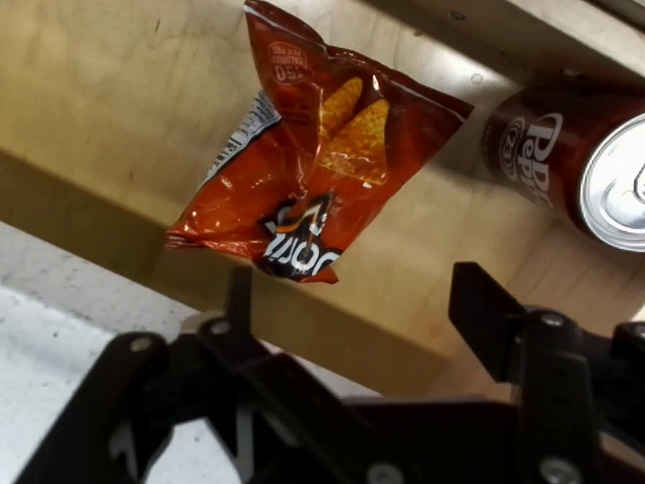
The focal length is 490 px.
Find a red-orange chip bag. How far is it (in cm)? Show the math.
Position in the image: (312, 161)
Opposite edges: (283, 278), (359, 54)
Size in the image = sqrt((359 - 283)**2 + (278 - 54)**2) = 237 px
Physical size ~ 11.4 cm
Depth = focal length * physical size / size in the image = 490 * 11.4 / 237 = 23.6 cm
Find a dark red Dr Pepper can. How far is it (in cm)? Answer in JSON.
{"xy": [541, 148], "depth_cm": 20.8}
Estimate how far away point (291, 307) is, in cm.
32.2
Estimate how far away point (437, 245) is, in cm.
30.0
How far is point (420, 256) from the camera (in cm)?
30.4
